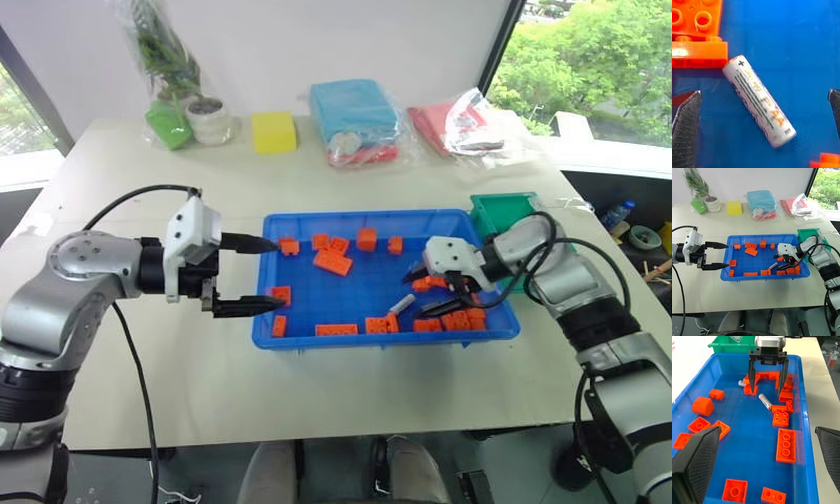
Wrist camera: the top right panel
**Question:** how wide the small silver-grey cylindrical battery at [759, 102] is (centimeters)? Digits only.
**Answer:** 1.4

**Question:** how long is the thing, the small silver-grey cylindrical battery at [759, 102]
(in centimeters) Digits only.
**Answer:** 5.1

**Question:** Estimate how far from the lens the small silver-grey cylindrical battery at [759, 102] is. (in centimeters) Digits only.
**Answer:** 12.3

